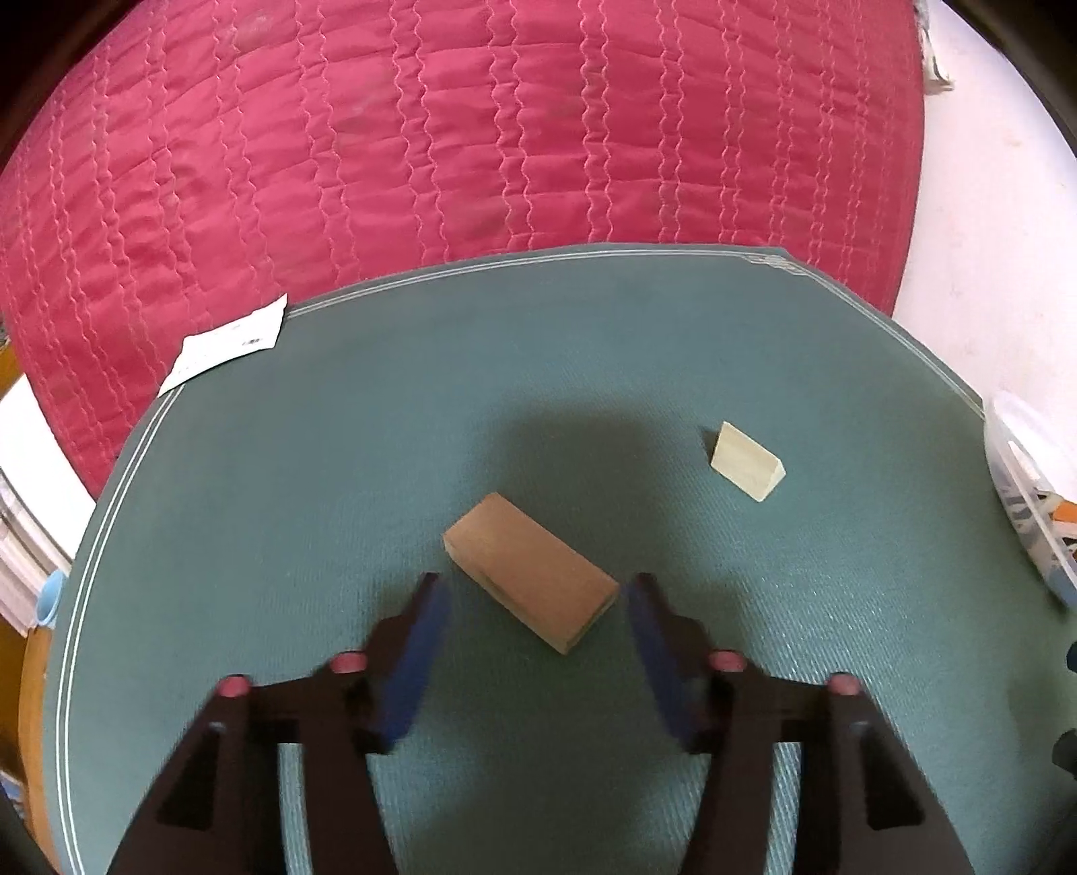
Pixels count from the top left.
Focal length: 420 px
How wide do my fingers need to spread to hold the brown block at column 532, row 572? Answer: 0.029 metres
In terms of distance to the camera, which is greater: the small white paper tag at column 252, row 332 or the brown block at column 532, row 572? Answer: the small white paper tag
